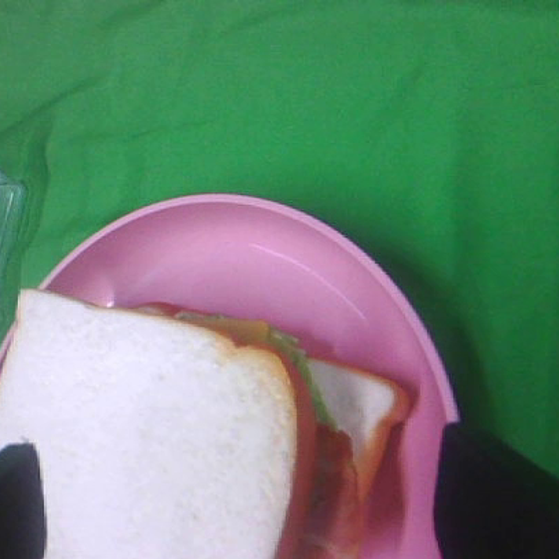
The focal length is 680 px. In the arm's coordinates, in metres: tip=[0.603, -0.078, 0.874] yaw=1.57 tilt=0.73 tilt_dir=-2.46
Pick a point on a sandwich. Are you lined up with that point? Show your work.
Sandwich: pixel (209, 453)
Where the gripper would land if it went straight down: (411, 455)
Error right in the image ≈ -0.055 m
Error up in the image ≈ 0.001 m
Image right, in the arm's axes = (cos(yaw), sin(yaw)) = (cos(1.57), sin(1.57)) = (0.001, 1.000)
Image up, in the arm's axes = (-sin(yaw), cos(yaw)) = (-1.000, 0.001)
Move = error right × image right + error up × image up = -0.055 × (0.001, 1.000) + 0.001 × (-1.000, 0.001) = (-0.001, -0.055) m
New position = tip + move = (0.603, -0.078) + (-0.001, -0.055) = (0.602, -0.133) m
Length of the move = √((-0.001)² + (-0.055)²) = 0.055 m
Lined up (within 0.02 m)? 0.055 ≥ 0.02, so no
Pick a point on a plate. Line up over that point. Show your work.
Plate: pixel (234, 254)
Where the gripper would land if it went straight down: (411, 455)
Error right in the image ≈ -0.071 m
Error up in the image ≈ 0.081 m
Image right, in the arm's axes = (cos(yaw), sin(yaw)) = (cos(1.57), sin(1.57)) = (0.001, 1.000)
Image up, in the arm's axes = (-sin(yaw), cos(yaw)) = (-1.000, 0.001)
Move = error right × image right + error up × image up = -0.071 × (0.001, 1.000) + 0.081 × (-1.000, 0.001) = (-0.081, -0.071) m
New position = tip + move = (0.603, -0.078) + (-0.081, -0.071) = (0.522, -0.149) m
Length of the move = √((-0.081)² + (-0.071)²) = 0.108 m
Lined up to begin with (within 0.02 m)? 0.108 ≥ 0.02, so no
